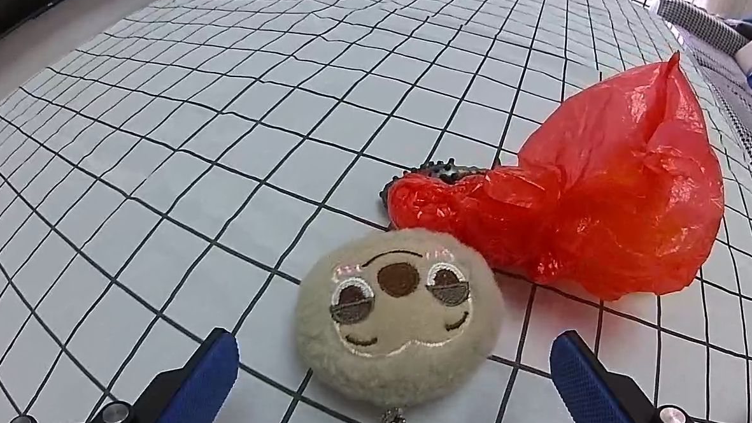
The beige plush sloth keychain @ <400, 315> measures seven centimetres across.
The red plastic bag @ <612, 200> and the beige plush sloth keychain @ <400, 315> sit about nine centimetres from each other.
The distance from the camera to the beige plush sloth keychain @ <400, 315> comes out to twelve centimetres.
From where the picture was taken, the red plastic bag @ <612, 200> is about thirteen centimetres away.
